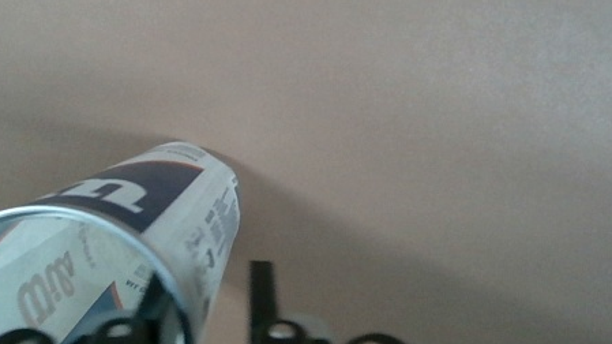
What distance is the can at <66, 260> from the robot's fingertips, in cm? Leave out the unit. 8.7
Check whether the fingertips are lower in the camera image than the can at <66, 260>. yes
